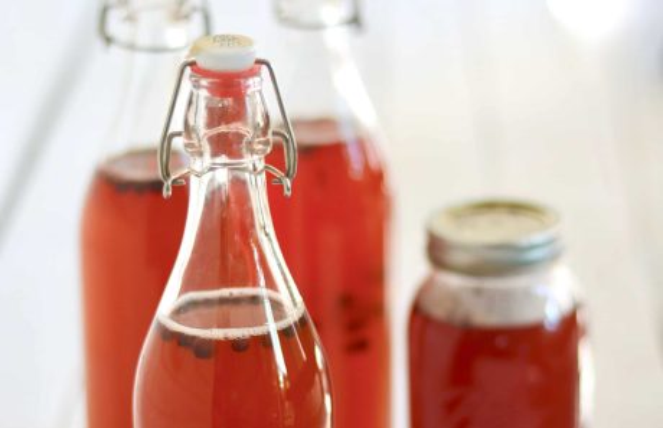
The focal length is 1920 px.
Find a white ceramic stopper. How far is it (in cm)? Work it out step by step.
Location: (224, 52)
Edges: (189, 52), (254, 54)
Apparent size = sqrt((254 - 189)^2 + (54 - 52)^2) = 65 px
Real size ≈ 2.6 cm
Distance from the camera = focal length * real size / apparent size = 1920 * 2.6 / 65 = 76.8 cm
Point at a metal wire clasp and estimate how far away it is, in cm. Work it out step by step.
Location: (178, 134)
Edges: (162, 136), (294, 139)
Apparent size = sqrt((294 - 162)^2 + (139 - 136)^2) = 132 px
Real size ≈ 5.5 cm
Distance from the camera = focal length * real size / apparent size = 1920 * 5.5 / 132 = 80.0 cm
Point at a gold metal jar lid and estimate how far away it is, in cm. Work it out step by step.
Location: (493, 237)
Edges: (428, 241), (558, 234)
Apparent size = sqrt((558 - 428)^2 + (241 - 234)^2) = 130 px
Real size ≈ 6.8 cm
Distance from the camera = focal length * real size / apparent size = 1920 * 6.8 / 130 = 100.4 cm
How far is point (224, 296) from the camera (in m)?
0.805
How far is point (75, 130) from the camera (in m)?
1.194
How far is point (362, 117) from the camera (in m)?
1.093
